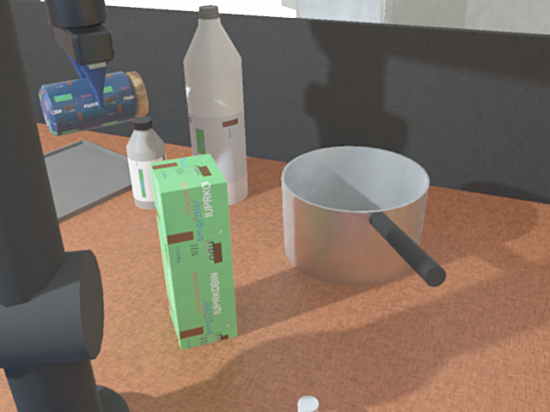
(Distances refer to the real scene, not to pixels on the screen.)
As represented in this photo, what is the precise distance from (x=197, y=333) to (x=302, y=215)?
0.203m

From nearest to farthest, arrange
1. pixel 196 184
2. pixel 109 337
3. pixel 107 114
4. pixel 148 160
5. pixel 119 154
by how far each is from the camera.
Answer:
1. pixel 196 184
2. pixel 109 337
3. pixel 107 114
4. pixel 148 160
5. pixel 119 154

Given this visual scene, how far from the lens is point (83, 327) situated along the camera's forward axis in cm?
44.6

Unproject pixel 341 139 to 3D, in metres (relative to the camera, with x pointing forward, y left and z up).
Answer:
(1.188, -0.134, 0.134)

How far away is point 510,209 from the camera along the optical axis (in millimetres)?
950

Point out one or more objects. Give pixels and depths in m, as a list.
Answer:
- jar [82,106]: 0.760 m
- pot [354,234]: 0.740 m

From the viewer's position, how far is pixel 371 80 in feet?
3.630

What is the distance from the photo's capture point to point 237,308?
0.747 m

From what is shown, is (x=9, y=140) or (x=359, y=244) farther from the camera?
(x=359, y=244)

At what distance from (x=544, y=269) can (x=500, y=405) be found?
272mm

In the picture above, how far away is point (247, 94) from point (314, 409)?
31.31 inches

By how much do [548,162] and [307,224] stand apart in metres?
0.539

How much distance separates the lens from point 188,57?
2.886 ft

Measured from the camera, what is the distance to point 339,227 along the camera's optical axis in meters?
0.739

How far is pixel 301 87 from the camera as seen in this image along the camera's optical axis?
1169 millimetres

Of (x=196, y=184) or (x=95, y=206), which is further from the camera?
(x=95, y=206)

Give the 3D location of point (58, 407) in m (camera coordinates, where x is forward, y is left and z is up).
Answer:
(0.491, 0.180, -0.168)

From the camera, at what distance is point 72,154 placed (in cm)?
116.7
